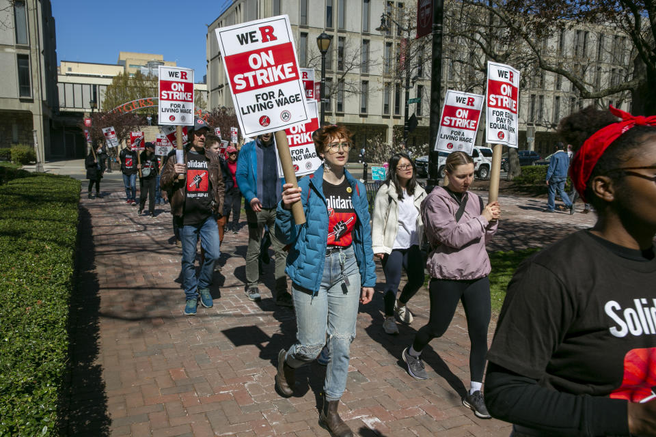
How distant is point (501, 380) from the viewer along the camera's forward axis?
1474 millimetres

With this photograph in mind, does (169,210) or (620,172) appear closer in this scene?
(620,172)

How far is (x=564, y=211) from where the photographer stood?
1595 cm

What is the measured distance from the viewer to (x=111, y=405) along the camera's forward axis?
3887 mm

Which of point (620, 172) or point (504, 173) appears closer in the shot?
point (620, 172)

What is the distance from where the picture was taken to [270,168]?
20.4 ft

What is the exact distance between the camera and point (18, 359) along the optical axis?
304 centimetres

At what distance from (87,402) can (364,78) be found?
5430 centimetres

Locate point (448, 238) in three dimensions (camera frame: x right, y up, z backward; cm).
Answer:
(90, -15, -382)

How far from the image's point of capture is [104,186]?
23.1 meters

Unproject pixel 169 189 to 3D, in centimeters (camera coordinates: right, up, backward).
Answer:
(-178, 33, -575)

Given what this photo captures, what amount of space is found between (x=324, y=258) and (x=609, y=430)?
2386 millimetres

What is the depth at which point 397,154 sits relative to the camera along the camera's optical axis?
17.5 feet

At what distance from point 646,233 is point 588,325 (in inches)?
12.8

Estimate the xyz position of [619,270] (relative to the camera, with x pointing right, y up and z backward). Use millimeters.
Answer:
(821, -147, -1444)

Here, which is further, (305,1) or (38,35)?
(305,1)

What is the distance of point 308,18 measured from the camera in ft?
174

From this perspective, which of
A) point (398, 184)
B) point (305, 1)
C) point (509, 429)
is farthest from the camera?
point (305, 1)

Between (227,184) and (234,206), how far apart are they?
1.53 meters

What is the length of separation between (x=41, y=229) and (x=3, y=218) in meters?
1.03

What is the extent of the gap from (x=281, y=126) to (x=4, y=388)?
223cm

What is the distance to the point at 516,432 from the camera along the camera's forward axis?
1.63 m

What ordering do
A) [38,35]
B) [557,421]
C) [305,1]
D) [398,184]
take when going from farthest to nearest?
[305,1], [38,35], [398,184], [557,421]
